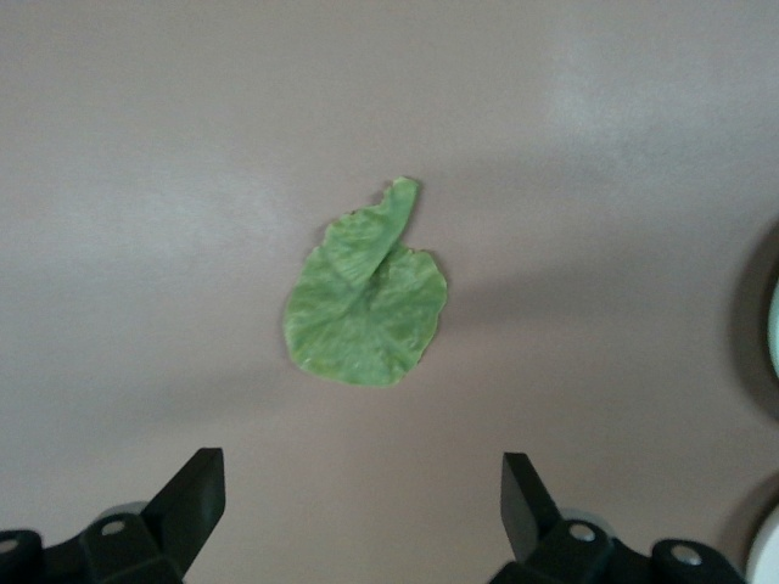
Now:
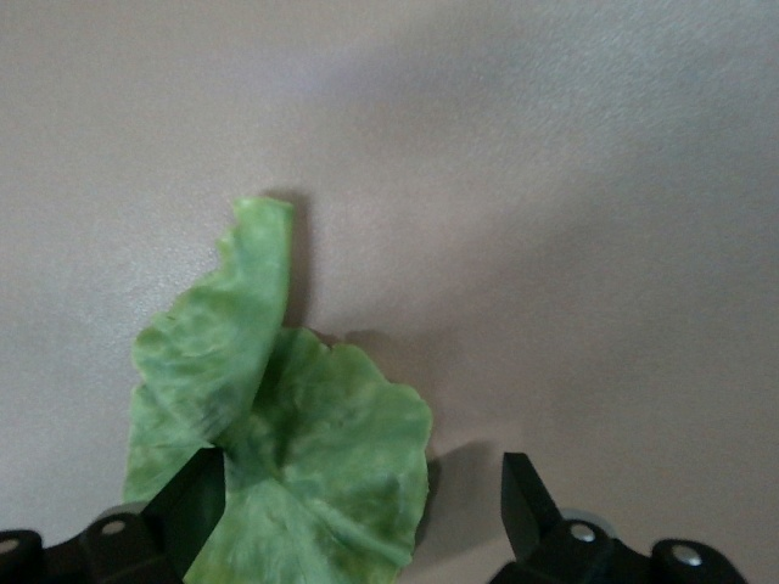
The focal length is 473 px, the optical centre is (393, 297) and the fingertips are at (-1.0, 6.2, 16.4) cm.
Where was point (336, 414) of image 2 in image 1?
[406, 283]
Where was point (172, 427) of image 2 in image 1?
[326, 270]
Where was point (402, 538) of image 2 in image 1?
[415, 353]
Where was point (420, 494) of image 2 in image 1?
[430, 333]
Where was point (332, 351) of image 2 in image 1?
[414, 253]
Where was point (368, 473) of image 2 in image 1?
[409, 317]
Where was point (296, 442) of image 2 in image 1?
[382, 293]
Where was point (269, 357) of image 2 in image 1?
[389, 248]
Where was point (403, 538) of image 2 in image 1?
[416, 353]
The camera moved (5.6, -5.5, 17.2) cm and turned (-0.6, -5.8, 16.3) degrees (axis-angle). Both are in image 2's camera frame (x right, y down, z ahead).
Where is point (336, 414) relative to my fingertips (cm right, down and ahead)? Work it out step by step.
Match in image 1: (406, 283)
Lens distortion: small
With the camera's turn undone = (406, 283) rotated by (0.6, 5.8, -16.3) degrees = (448, 268)
Shift in y = 268 - 414 = -146 px
Pixels from centre = 268 - 297 = -29 px
Depth = (focal length * move down - pixels from centre * move ahead) / shift = (473 * (-5.5) - (-29) * 17.2) / (-146) = (-2601.5 - (-498.8)) / (-146) = -2102.7 / (-146) = 14.4 cm
Right of the camera = (x - centre x) * depth / focal length = (336 - 393) * 14.4 / 473 = -1.7 cm
Down from the camera = (y - centre y) * depth / focal length = (414 - 297) * 14.4 / 473 = 3.6 cm
Offset = (right, down, depth) - fingertips = (-1.7, 3.6, 14.4) - (-1.0, 6.2, 16.4) = (-0.7, -2.6, -2.0) cm
Is that point where the fingertips would close? no
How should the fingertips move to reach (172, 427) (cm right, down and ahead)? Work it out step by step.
Match in image 1: (326, 270)
Lens distortion: small
With the camera's turn undone = (326, 270) rotated by (0.6, 5.8, -16.3) degrees = (368, 278)
Shift in x = 368 - 172 = 196 px
Pixels from centre = 368 - 393 = -25 px
Depth = (focal length * move right - pixels from centre * move ahead) / shift = (473 * 5.6 - (-25) * 17.2) / 196 = (2648.8 - (-430)) / 196 = 3078.8 / 196 = 15.7 cm
Right of the camera = (x - centre x) * depth / focal length = (172 - 393) * 15.7 / 473 = -7.3 cm
Down from the camera = (y - centre y) * depth / focal length = (427 - 297) * 15.7 / 473 = 4.3 cm
Offset = (right, down, depth) - fingertips = (-7.3, 4.3, 15.7) - (-1.0, 6.2, 16.4) = (-6.3, -1.9, -0.7) cm
Is that point where the fingertips would close? no
